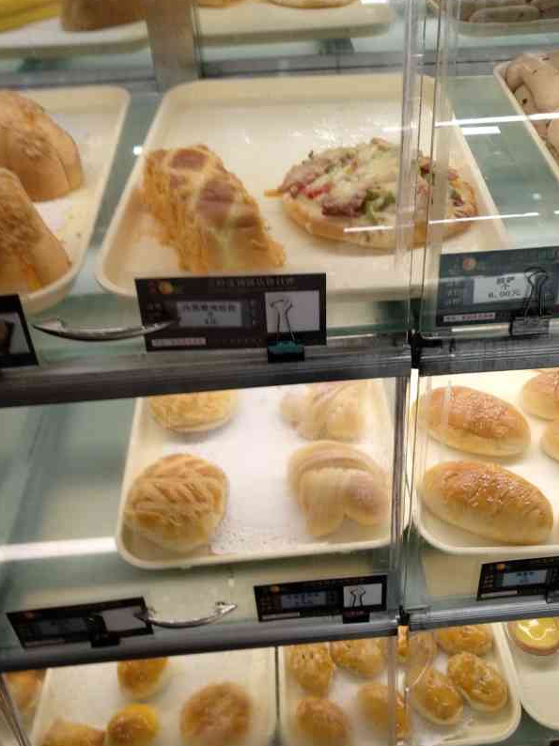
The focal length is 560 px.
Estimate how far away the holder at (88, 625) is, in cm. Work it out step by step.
Edges: (14, 634), (150, 617)
Physical size ≈ 12.6 cm
Size in the image = √((150 − 14)² + (634 − 617)²) = 137 px
Distance from the camera = focal length × physical size ÷ size in the image = 560 × 12.6 ÷ 137 = 51.5 cm
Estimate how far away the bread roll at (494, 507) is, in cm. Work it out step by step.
Edges: (423, 476), (552, 531)
Physical size ≈ 15.1 cm
Size in the image = √((552 − 423)² + (531 − 476)²) = 140 px
Distance from the camera = focal length × physical size ÷ size in the image = 560 × 15.1 ÷ 140 = 60.4 cm
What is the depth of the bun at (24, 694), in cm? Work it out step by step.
Edges: (24, 671), (24, 713)
Physical size ≈ 5.6 cm
Size in the image = 713 − 671 = 42 px
Distance from the camera = focal length × physical size ÷ size in the image = 560 × 5.6 ÷ 42 = 74.7 cm
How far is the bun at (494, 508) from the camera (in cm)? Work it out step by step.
Edges: (423, 474), (553, 529)
Physical size ≈ 15.1 cm
Size in the image = √((553 − 423)² + (529 − 474)²) = 141 px
Distance from the camera = focal length × physical size ÷ size in the image = 560 × 15.1 ÷ 141 = 60.0 cm
